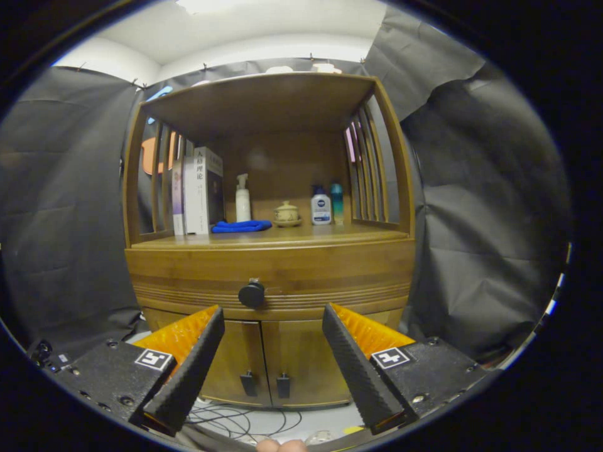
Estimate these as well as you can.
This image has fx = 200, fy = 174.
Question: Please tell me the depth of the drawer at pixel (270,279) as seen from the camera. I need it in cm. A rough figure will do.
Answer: 29 centimeters.

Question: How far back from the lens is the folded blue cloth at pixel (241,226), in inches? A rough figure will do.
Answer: 21 inches.

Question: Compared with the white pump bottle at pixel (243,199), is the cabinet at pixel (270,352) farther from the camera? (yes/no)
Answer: No.

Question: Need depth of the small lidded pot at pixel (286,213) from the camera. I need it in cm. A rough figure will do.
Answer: 62 centimeters.

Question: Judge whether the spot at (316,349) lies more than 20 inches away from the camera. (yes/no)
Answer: No.

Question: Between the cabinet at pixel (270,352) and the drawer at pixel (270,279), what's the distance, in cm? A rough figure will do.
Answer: 18 centimeters.

